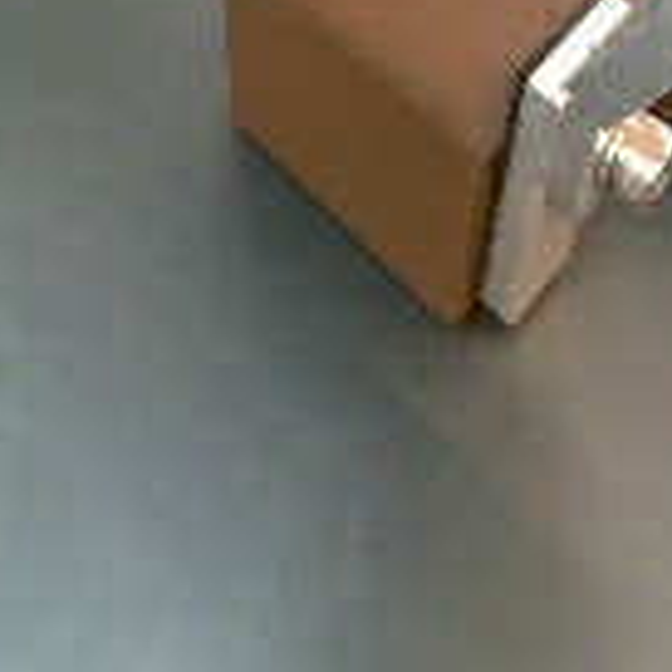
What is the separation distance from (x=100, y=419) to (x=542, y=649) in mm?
73

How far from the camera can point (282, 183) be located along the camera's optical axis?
6.04 inches

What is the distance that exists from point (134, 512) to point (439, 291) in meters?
0.058

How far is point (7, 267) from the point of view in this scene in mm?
141

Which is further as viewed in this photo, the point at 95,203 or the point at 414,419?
the point at 95,203

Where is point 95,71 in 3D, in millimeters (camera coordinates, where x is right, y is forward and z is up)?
(-53, 169, 44)

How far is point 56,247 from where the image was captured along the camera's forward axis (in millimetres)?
143

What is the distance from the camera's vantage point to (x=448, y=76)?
134 mm

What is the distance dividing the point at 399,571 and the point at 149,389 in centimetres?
4.7

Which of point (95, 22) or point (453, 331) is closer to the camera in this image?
point (453, 331)

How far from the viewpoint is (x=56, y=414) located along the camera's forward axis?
4.95 inches

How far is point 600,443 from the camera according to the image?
12.6 cm

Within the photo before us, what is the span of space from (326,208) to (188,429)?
0.147ft

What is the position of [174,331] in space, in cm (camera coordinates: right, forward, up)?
(-2.8, 13.5, 0.1)

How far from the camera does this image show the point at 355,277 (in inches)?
5.60

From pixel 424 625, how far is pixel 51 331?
0.073 m

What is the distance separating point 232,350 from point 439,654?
51 millimetres

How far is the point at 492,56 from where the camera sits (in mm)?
138

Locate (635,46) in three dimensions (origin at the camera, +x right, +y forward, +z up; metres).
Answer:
(0.040, 0.102, 0.029)

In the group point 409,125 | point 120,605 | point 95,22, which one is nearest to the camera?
point 120,605

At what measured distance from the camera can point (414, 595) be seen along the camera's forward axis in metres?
0.113

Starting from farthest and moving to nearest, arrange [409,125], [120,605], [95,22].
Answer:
1. [95,22]
2. [409,125]
3. [120,605]

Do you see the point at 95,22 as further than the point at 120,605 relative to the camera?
Yes
